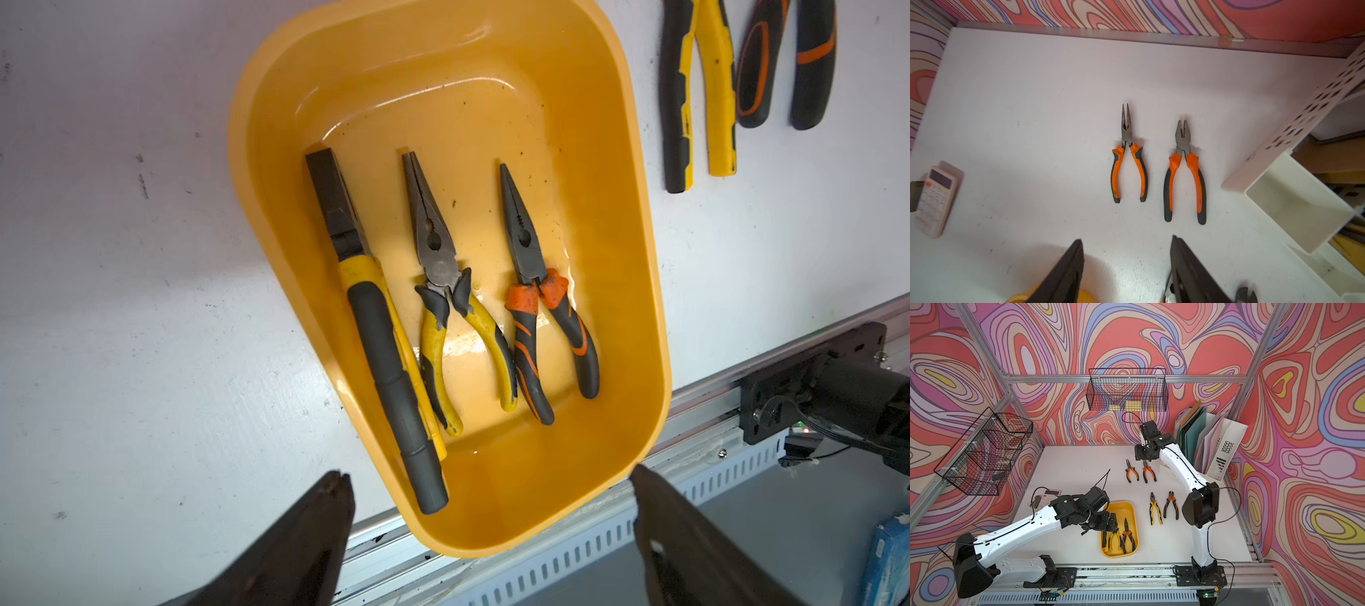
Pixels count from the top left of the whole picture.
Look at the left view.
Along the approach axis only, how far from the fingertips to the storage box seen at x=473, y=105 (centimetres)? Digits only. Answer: 15
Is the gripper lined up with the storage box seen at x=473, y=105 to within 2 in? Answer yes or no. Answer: No
